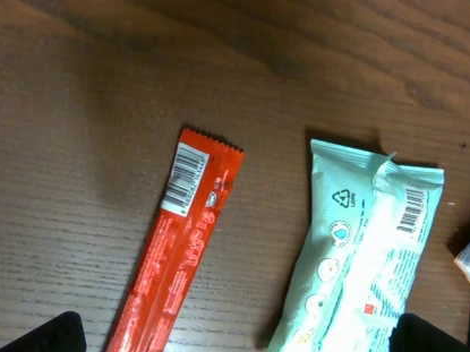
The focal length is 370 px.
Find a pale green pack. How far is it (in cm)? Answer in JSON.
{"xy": [376, 197], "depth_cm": 18.4}
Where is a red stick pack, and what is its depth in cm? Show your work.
Location: (207, 160)
Endpoints: (139, 269), (188, 287)
Apparent size = √((188 - 139)² + (287 - 269)²) = 52 px
Actual size ≈ 2.7 cm
Distance = focal length · actual size / apparent size = 370 · 2.7 / 52 = 19.2 cm
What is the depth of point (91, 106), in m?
0.172
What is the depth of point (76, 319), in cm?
9.2
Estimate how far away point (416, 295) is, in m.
0.230
